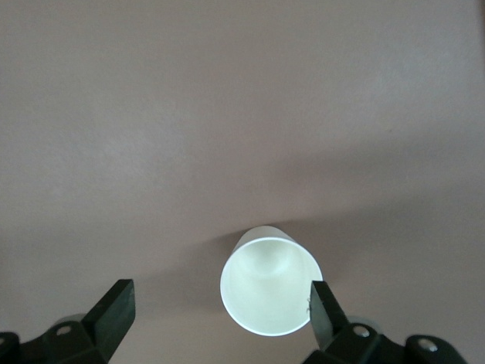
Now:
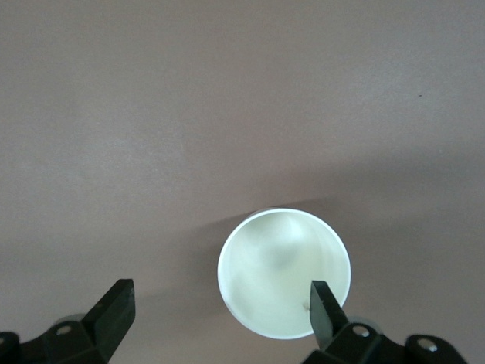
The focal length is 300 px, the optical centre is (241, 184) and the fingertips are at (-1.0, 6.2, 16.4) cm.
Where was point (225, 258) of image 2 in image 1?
[227, 271]
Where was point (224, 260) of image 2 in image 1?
[226, 273]
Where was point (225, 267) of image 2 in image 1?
[226, 279]
